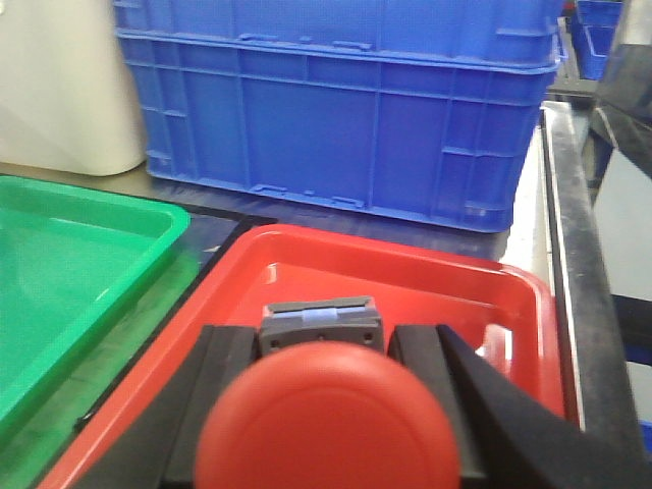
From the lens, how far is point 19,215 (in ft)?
1.714

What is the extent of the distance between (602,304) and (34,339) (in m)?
0.431

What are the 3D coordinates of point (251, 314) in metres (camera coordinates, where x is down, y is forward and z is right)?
(0.069, 0.403, -0.061)

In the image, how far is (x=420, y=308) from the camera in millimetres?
410

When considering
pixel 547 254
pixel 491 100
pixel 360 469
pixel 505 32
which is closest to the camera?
pixel 360 469

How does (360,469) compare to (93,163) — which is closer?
(360,469)

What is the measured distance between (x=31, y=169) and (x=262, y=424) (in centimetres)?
63.8

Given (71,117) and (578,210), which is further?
(71,117)

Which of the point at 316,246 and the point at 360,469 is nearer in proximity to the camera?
the point at 360,469

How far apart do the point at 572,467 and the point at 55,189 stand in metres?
0.543

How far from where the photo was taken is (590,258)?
43.4 cm

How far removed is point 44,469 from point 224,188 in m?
0.325

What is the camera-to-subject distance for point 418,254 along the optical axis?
0.421 metres

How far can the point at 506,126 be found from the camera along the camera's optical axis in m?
0.436

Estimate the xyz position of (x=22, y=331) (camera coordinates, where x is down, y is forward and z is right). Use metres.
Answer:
(0.079, 0.389, -0.234)

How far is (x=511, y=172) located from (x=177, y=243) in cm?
32.1

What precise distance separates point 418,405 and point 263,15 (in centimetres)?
43.8

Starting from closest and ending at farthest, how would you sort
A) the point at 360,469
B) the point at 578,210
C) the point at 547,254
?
the point at 360,469, the point at 547,254, the point at 578,210

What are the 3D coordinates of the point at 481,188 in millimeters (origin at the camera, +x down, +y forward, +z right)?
(-37, 473, 144)

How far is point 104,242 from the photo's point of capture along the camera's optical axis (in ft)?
1.585

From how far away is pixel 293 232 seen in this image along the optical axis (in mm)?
448

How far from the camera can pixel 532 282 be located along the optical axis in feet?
1.282

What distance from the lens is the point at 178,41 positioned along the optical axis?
479 millimetres
